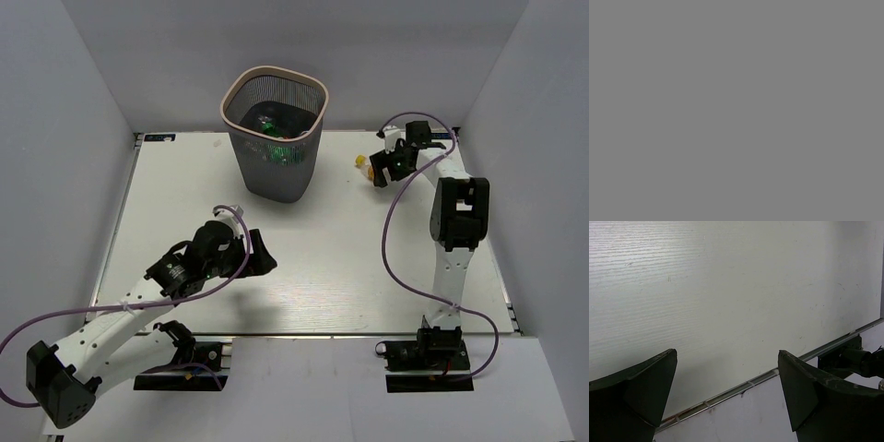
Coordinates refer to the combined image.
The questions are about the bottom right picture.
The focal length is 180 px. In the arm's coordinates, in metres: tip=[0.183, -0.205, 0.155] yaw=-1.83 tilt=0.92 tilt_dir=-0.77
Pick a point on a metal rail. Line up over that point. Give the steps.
Metal rail: pixel (750, 382)
Spot straight below the gripper: (678, 335)
Offset right in the picture ≈ 0.135 m
Offset up in the picture ≈ -0.101 m
Picture right, in the arm's axes = (cos(yaw), sin(yaw)) = (cos(-1.83), sin(-1.83)) = (-0.256, -0.967)
Picture up, in the arm's axes = (-sin(yaw), cos(yaw)) = (0.967, -0.256)
Move = offset right × picture right + offset up × picture up = 0.135 × (-0.256, -0.967) + (-0.101) × (0.967, -0.256) = (-0.132, -0.105) m
Goal = tip + move = (0.183, -0.205) + (-0.132, -0.105) = (0.051, -0.310) m
Length of the move = √((-0.132)² + (-0.105)²) = 0.169 m
Lined up before the move (within 0.02 m)? 0.169 ≥ 0.02, so no
